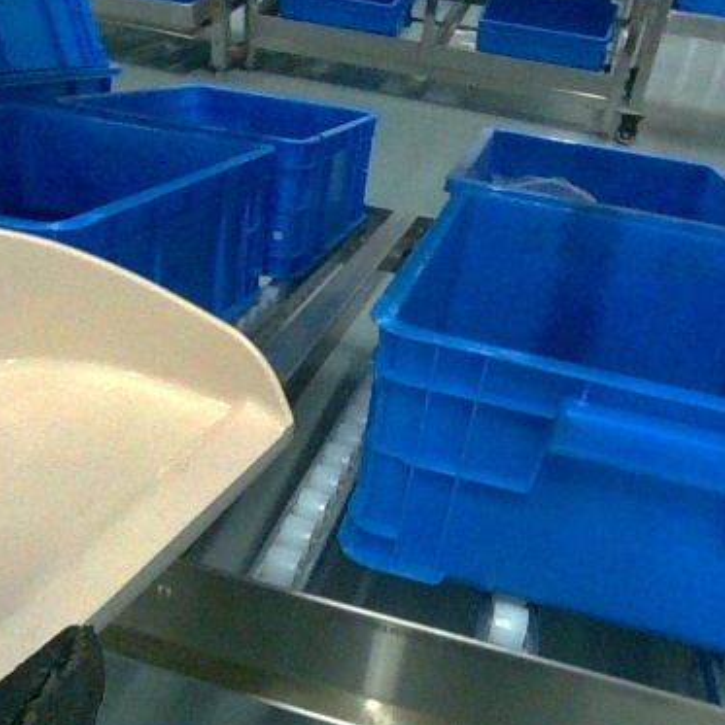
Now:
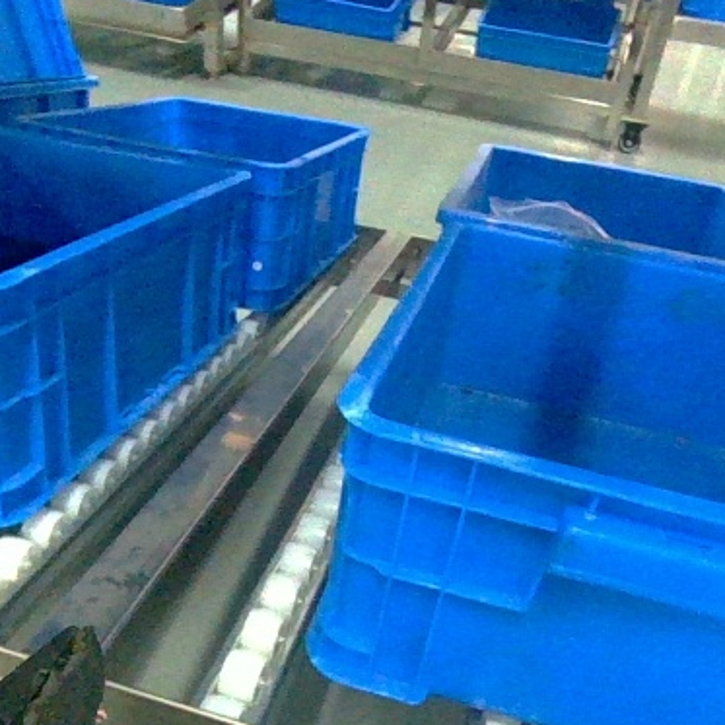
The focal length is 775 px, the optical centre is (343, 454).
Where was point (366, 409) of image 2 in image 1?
[394, 318]
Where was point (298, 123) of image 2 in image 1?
[311, 108]
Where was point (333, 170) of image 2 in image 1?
[346, 150]
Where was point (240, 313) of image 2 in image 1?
[262, 279]
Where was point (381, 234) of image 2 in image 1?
[389, 214]
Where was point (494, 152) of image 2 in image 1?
[496, 134]
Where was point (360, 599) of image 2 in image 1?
[387, 491]
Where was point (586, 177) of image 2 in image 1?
[581, 157]
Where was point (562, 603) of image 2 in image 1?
[560, 485]
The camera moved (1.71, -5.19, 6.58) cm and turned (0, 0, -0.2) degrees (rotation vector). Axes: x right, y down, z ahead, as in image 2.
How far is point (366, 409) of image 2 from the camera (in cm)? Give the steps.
Same point in image 1: (394, 318)
Lens distortion: small
Without the rotation = (394, 318) rotated by (0, 0, 0.2) degrees = (394, 318)
Disparity in y = 318 − 409 = -91 px
Pixels from centre = 318 − 454 = -136 px
Depth = (focal length × move down − pixels from centre × move ahead) / disparity = (775 × (-5.19) − (-136) × 6.58) / (-91) = (-4022.25 − (-894.88)) / (-91) = -3127.37 / (-91) = 34.4 cm
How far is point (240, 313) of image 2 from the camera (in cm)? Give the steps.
Same point in image 1: (262, 279)
Lens distortion: small
Without the rotation = (262, 279) rotated by (0, 0, 0.2) degrees = (263, 279)
Disparity in y = 279 − 313 = -34 px
Pixels from centre = 279 − 454 = -175 px
Depth = (focal length × move down − pixels from centre × move ahead) / disparity = (775 × (-5.19) − (-175) × 6.58) / (-34) = (-4022.25 − (-1151.5)) / (-34) = -2870.75 / (-34) = 84.4 cm
